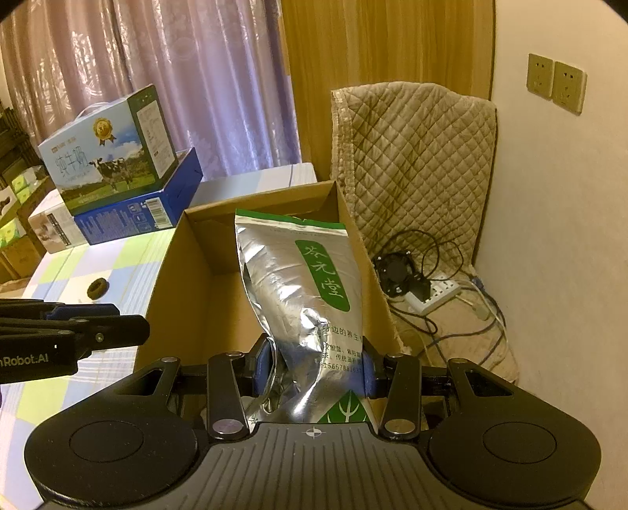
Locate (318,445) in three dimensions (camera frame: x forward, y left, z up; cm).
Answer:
(5.2, -0.1, -3.5)

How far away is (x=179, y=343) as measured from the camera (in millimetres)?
292

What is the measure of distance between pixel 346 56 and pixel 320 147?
0.767ft

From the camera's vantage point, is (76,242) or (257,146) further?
(257,146)

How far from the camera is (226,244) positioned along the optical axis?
0.409 metres

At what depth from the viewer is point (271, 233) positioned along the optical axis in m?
0.152

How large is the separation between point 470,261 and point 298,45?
2.485ft

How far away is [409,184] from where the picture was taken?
66.9 centimetres

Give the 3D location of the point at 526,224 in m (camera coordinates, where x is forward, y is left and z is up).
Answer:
(0.544, -0.497, 0.108)

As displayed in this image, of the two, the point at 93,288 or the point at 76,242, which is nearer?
the point at 93,288

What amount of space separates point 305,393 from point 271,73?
143.0 cm

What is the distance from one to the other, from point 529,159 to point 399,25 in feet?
1.342

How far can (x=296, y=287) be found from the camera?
12.7cm

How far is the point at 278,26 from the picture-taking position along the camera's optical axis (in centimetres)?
97.6

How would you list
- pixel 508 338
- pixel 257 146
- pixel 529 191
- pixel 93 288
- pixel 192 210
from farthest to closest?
pixel 257 146 > pixel 508 338 > pixel 529 191 > pixel 93 288 > pixel 192 210

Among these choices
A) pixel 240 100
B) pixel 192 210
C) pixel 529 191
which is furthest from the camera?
pixel 240 100

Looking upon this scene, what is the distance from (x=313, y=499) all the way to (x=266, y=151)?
1591 mm

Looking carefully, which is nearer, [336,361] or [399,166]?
[336,361]

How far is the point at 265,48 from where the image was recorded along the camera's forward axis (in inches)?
41.09

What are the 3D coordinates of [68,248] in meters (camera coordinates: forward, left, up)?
(0.582, 0.652, 0.060)

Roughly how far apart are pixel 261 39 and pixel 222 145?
0.616m

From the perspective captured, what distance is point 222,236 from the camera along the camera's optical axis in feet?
1.310

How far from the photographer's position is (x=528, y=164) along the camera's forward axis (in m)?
0.495
